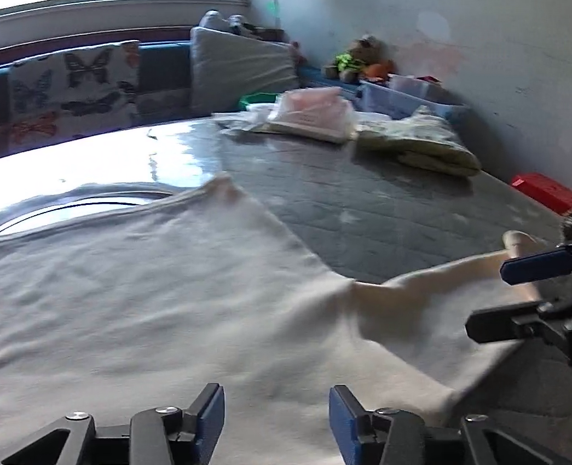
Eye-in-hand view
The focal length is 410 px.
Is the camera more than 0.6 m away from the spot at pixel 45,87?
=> Yes
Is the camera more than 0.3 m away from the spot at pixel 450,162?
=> Yes
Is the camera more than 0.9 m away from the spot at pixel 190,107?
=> Yes
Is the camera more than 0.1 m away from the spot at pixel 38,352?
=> Yes
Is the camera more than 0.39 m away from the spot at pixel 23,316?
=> No
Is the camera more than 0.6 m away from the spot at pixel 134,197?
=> No
